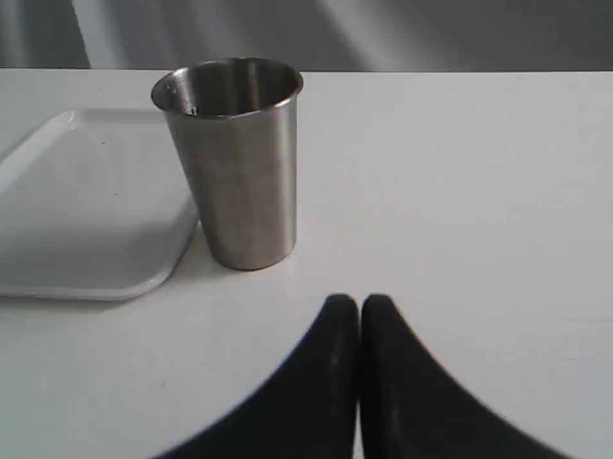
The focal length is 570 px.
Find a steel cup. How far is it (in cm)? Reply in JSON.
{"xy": [235, 159], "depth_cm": 32.9}
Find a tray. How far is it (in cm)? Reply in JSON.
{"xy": [65, 211], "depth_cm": 44.5}
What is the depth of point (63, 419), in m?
0.291
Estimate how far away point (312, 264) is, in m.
0.395
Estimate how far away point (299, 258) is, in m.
0.400
